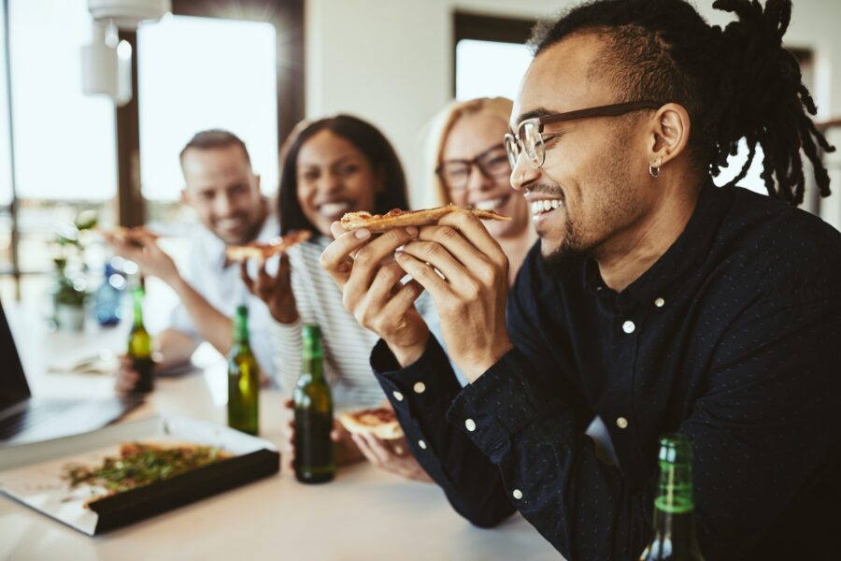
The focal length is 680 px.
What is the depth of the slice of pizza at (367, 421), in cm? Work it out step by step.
Edge pixels: (341, 423), (398, 421)
Physical size ≈ 11.6 cm
Apparent size = √((398 - 341)² + (423 - 421)²) = 57 px
Depth = focal length × physical size / apparent size = 680 × 11.6 / 57 = 138.4 cm
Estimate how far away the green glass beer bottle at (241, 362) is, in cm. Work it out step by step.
Edge pixels: (245, 305), (242, 432)
Physical size ≈ 30.5 cm
Apparent size = √((245 - 242)² + (432 - 305)²) = 127 px
Depth = focal length × physical size / apparent size = 680 × 30.5 / 127 = 163.3 cm
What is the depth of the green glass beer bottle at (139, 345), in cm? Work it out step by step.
Edge pixels: (134, 287), (148, 392)
Physical size ≈ 31.4 cm
Apparent size = √((148 - 134)² + (392 - 287)²) = 106 px
Depth = focal length × physical size / apparent size = 680 × 31.4 / 106 = 201.4 cm
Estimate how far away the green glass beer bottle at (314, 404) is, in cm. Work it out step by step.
Edge pixels: (312, 324), (314, 484)
Physical size ≈ 30.7 cm
Apparent size = √((314 - 312)² + (484 - 324)²) = 160 px
Depth = focal length × physical size / apparent size = 680 × 30.7 / 160 = 130.5 cm
